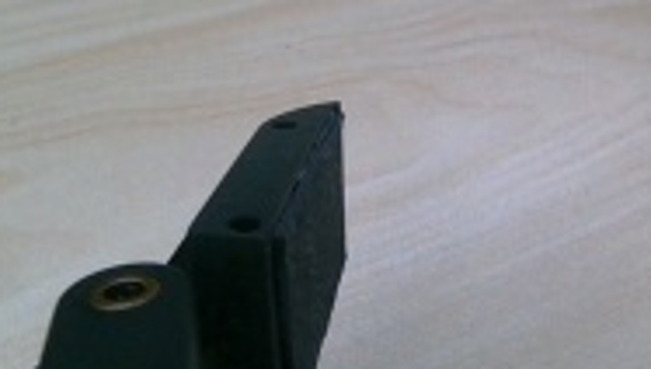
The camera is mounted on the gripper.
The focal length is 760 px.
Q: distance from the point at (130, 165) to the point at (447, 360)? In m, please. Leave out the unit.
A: 0.085
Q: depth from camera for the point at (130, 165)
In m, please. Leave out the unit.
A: 0.183
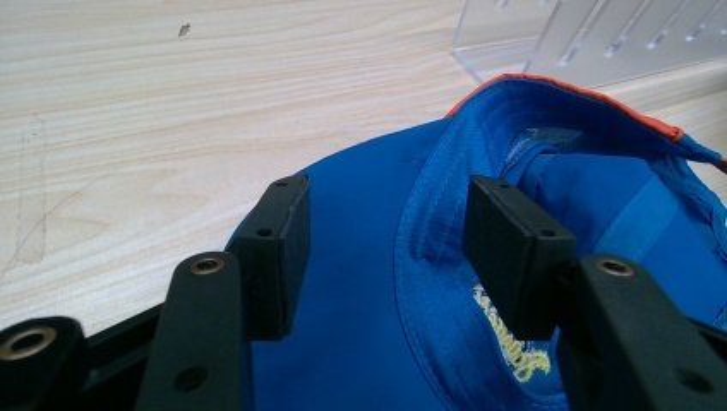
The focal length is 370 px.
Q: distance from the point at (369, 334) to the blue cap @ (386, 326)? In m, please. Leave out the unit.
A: 0.007
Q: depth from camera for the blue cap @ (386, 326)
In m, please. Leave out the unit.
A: 0.137
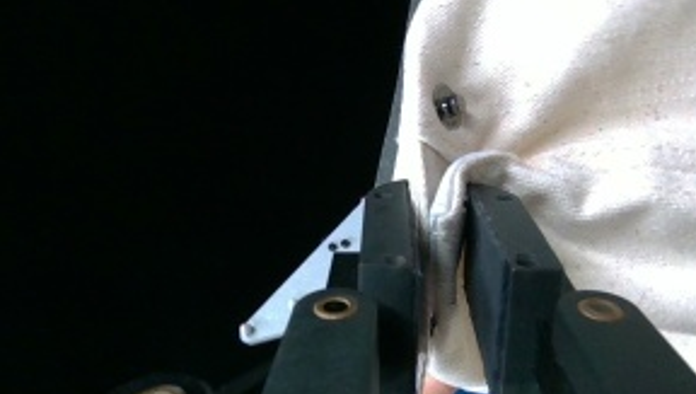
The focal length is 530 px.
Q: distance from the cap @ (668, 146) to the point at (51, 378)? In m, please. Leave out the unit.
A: 1.190
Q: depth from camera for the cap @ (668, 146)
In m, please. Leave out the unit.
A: 0.154
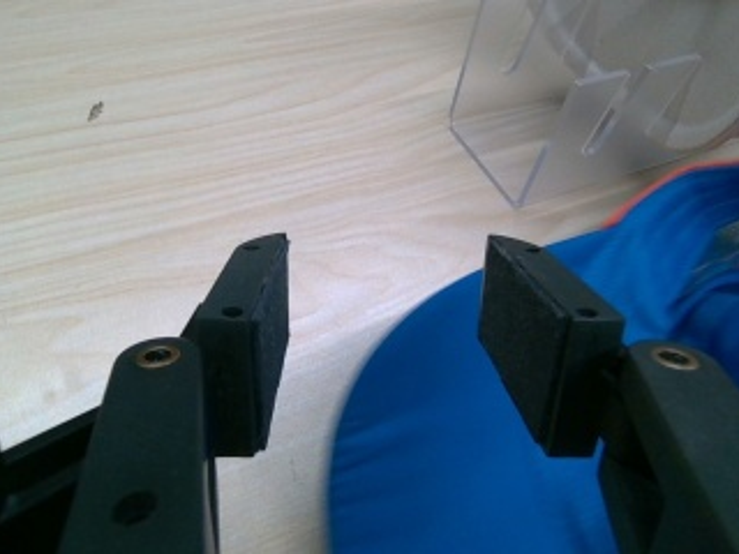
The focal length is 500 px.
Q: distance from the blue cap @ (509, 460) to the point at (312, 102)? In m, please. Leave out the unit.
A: 0.206
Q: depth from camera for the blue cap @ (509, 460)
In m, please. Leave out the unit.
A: 0.153
